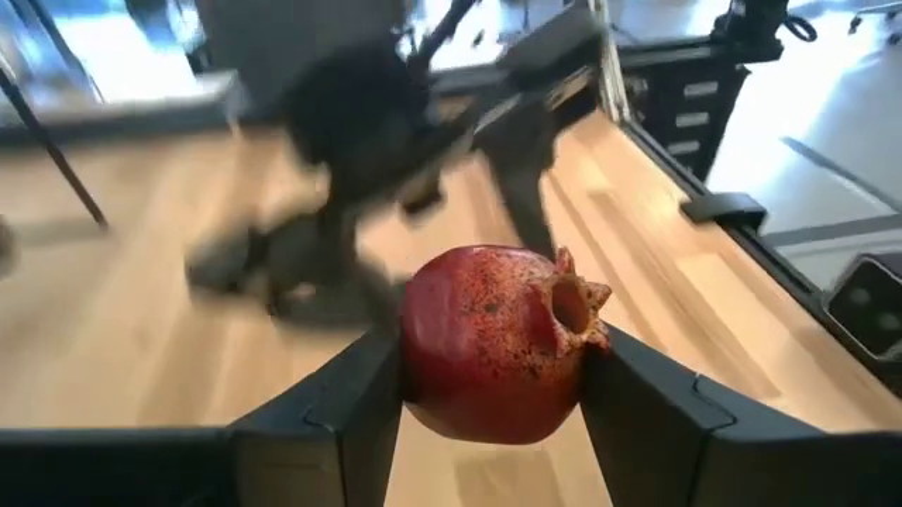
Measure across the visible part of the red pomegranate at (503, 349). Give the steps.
True size ~ 4.0 cm
Edges: (499, 442), (509, 247)
Size in pixels = sqrt((509 - 499)**2 + (442 - 247)**2) = 195 px
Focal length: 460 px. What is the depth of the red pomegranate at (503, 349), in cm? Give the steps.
Distance from the camera = focal length * true size / size in pixels = 460 * 4.0 / 195 = 9.4 cm
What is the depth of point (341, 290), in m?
0.17
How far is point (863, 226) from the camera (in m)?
1.62
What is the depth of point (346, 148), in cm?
17.2
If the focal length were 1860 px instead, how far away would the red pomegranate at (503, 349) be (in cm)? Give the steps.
Distance from the camera = focal length * true size / size in pixels = 1860 * 4.0 / 195 = 38.2 cm
